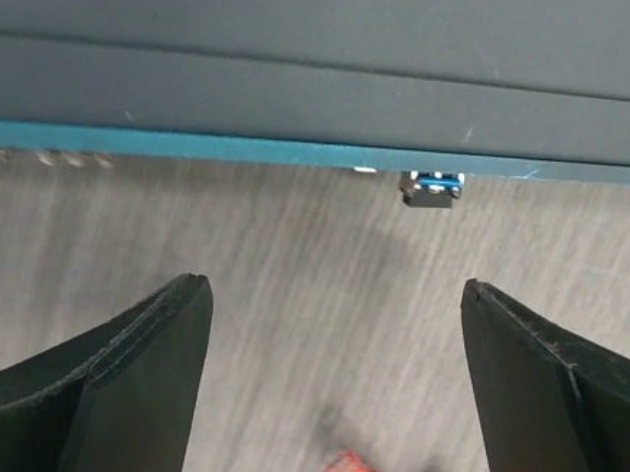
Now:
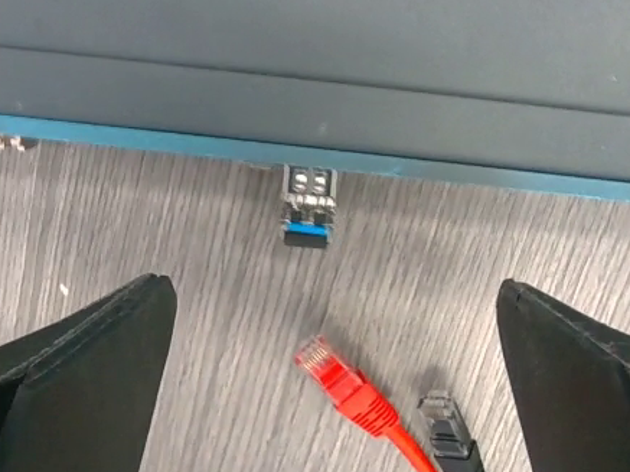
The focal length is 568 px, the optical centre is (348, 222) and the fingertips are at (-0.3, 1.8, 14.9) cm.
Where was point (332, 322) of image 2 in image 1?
[344, 424]
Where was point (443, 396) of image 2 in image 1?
out of view
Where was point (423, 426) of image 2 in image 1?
out of view
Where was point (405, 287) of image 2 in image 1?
[417, 388]
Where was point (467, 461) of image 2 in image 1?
out of view
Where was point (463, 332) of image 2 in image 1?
[464, 422]
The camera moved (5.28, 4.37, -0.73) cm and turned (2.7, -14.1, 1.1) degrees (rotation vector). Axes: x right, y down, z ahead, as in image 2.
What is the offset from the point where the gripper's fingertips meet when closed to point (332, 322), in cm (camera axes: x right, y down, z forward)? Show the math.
In image 1: (344, 424)
Lens distortion: small
With the camera's turn undone = (344, 424) rotated by (-2.7, 14.1, -1.1) degrees = (492, 460)
Parallax in x = 492 − 332 = 160 px
Pixels from centre = 492 − 348 = 144 px
Depth = (focal length × move right − pixels from centre × move ahead) / parallax = (568 × 5.28 − 144 × (-0.73)) / 160 = (2999.04 − (-105.12)) / 160 = 3104.16 / 160 = 19.4 cm
Right of the camera = (x − centre x) × depth / focal length = (332 − 348) × 19.4 / 568 = -0.5 cm
Down from the camera = (y − centre y) × depth / focal length = (322 − 222) × 19.4 / 568 = 3.4 cm
Offset = (right, down, depth) − fingertips = (-0.5, 3.4, 19.4) − (-0.3, 1.8, 14.9) = (-0.2, 1.6, 4.5) cm
Would closing now pinch that exact spot? no
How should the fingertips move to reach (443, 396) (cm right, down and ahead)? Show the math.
In image 1: out of view, so can't triangulate
Estimated depth ≈ 19.4 cm
Right of the camera = (x − centre x) × depth / focal length = (443 − 348) × 19.4 / 568 = 3.2 cm
Down from the camera = (y − centre y) × depth / focal length = (396 − 222) × 19.4 / 568 = 5.9 cm
Offset = (right, down, depth) − fingertips = (3.2, 5.9, 19.4) − (-0.3, 1.8, 14.9) = (3.5, 4.1, 4.5) cm
Would closing now pinch that exact spot? no
